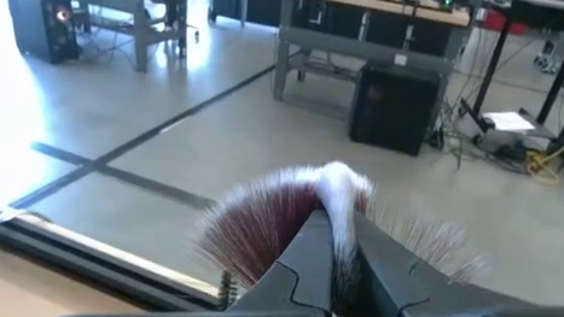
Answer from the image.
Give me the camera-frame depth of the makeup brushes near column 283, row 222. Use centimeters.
11.9cm
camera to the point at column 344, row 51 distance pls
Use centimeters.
275.9cm
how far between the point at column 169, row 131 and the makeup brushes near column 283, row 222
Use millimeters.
2377mm
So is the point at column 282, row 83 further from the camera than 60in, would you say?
Yes
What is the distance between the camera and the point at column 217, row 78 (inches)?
129.2in
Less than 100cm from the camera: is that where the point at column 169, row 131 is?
No
